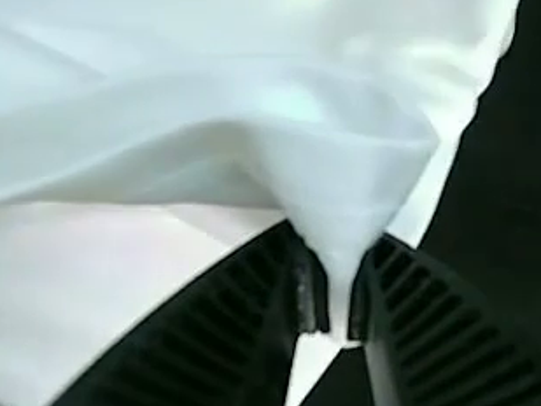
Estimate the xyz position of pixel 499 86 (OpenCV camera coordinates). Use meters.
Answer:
(0.065, -0.033, 0.218)

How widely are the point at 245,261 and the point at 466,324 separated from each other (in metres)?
0.035

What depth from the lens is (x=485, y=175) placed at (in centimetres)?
23.0

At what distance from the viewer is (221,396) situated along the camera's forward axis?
97 millimetres

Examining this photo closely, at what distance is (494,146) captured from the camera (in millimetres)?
226

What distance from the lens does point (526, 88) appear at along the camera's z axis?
0.218 metres

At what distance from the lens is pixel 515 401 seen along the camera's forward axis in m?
0.090

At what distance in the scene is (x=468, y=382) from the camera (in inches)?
3.70

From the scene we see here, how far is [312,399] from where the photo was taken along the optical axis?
26.5 cm

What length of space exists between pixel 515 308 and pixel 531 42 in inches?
3.35

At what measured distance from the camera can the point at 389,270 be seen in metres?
0.120

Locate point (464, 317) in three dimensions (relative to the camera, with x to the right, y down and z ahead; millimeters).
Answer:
(26, 15, 105)

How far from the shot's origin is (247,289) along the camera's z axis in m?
0.115

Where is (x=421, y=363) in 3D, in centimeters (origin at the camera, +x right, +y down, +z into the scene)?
(1.9, 2.0, 9.9)
